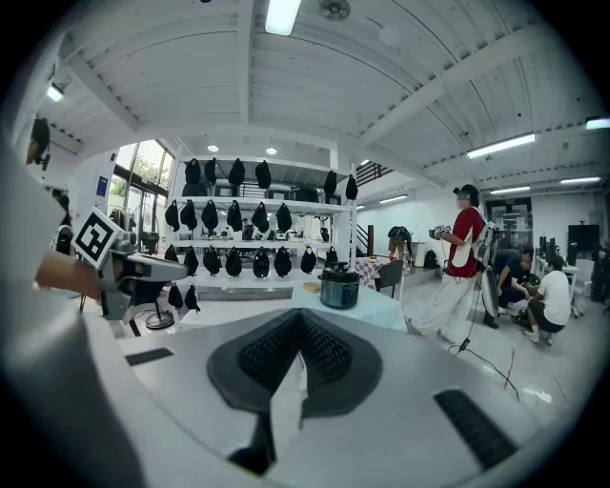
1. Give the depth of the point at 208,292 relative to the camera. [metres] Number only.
1.70
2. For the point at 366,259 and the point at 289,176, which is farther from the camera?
point at 366,259
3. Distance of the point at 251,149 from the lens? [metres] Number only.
2.87
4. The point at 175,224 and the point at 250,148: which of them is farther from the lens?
point at 250,148
